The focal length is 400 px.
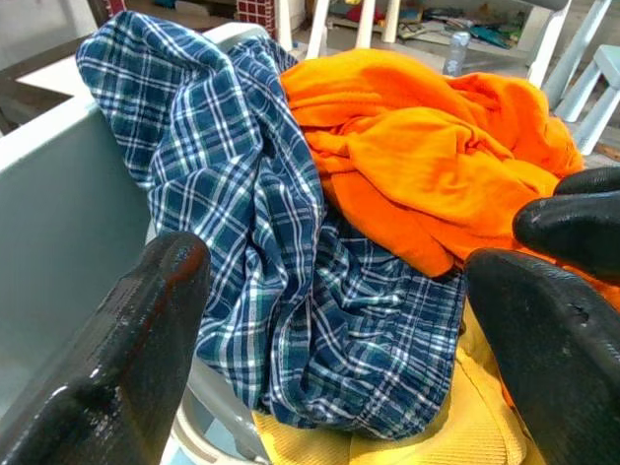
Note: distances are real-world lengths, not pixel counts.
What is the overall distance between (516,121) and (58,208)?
0.283 meters

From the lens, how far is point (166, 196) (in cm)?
21.1

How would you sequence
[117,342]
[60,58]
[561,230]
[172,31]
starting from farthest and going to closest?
[60,58]
[172,31]
[561,230]
[117,342]

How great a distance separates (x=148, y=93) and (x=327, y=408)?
22.2cm

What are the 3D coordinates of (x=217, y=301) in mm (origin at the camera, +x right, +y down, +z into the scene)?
(-45, 34, 195)

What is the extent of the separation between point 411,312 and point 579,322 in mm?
145

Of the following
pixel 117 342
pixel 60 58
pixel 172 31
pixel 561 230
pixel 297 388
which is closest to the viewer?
pixel 117 342

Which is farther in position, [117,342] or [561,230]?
[561,230]

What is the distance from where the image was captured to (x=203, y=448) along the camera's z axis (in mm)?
225

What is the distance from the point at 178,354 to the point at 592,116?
66.72 inches

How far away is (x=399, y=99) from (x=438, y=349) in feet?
0.524

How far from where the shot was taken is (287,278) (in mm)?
177

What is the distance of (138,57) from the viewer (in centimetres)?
25.6

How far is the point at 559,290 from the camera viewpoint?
0.231ft

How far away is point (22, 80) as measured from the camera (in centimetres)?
79.5

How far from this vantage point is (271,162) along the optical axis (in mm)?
215

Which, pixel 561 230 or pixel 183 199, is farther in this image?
pixel 183 199

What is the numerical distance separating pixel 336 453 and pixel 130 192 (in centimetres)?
21.7

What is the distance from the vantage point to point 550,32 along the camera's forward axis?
70.7cm

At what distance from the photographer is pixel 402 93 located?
259 mm

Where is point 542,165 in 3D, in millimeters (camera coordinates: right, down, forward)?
(139, -40, 236)

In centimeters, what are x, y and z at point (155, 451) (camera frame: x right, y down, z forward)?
(-2.7, 3.9, 7.1)

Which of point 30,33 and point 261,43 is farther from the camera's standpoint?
point 30,33
